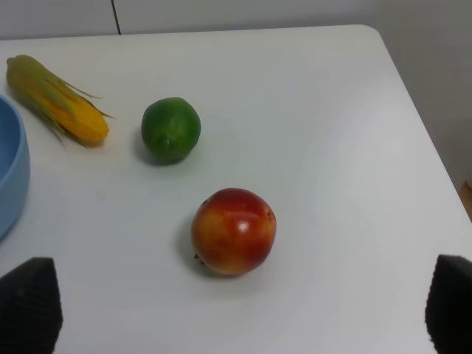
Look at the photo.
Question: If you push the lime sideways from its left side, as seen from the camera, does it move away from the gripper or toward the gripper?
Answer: Toward the gripper.

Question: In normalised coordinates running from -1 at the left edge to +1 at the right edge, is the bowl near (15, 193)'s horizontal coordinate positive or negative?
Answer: Negative.

